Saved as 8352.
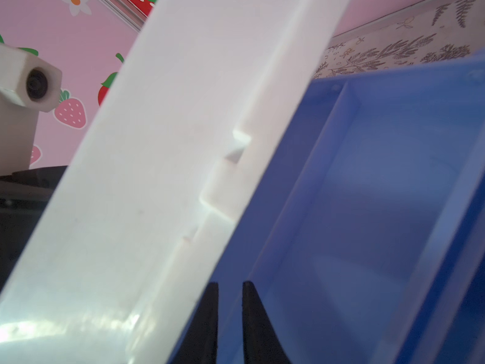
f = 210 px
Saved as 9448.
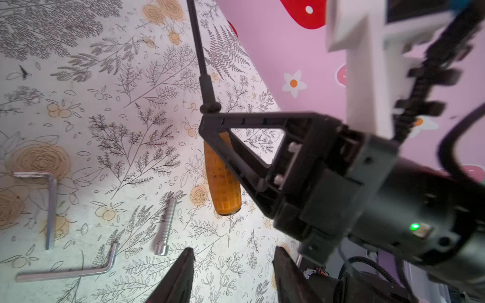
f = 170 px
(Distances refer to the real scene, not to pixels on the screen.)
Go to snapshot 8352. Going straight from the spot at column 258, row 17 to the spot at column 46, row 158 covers 65 cm.
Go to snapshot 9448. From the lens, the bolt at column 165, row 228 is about 21 cm away.
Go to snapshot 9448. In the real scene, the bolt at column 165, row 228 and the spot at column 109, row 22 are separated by 26 cm, point to point.
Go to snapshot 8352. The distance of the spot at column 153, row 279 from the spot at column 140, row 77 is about 7 cm.
